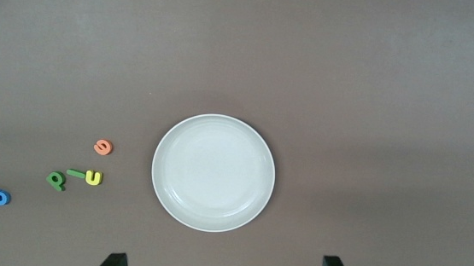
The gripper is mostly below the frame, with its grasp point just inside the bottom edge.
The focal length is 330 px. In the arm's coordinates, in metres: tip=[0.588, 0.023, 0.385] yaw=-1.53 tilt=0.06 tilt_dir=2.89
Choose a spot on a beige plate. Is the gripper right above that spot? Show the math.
Beige plate: at (214, 172)
Going straight down, the gripper lands at: (244, 139)
Gap right in the picture ≈ -0.051 m
Gap up in the picture ≈ -0.058 m
Picture right, in the arm's axes = (cos(yaw), sin(yaw)) = (cos(-1.53), sin(-1.53)) = (0.041, -0.999)
Picture up, in the arm's axes = (-sin(yaw), cos(yaw)) = (0.999, 0.041)
Move = gap right × picture right + gap up × picture up = -0.051 × (0.041, -0.999) + (-0.058) × (0.999, 0.041) = (-0.060, 0.049) m
Target = tip + move = (0.588, 0.023) + (-0.060, 0.049) = (0.528, 0.072) m
Length of the move = √((-0.060)² + 0.049²) = 0.077 m
Lined up (within 0.02 m)? 0.077 ≥ 0.02, so no
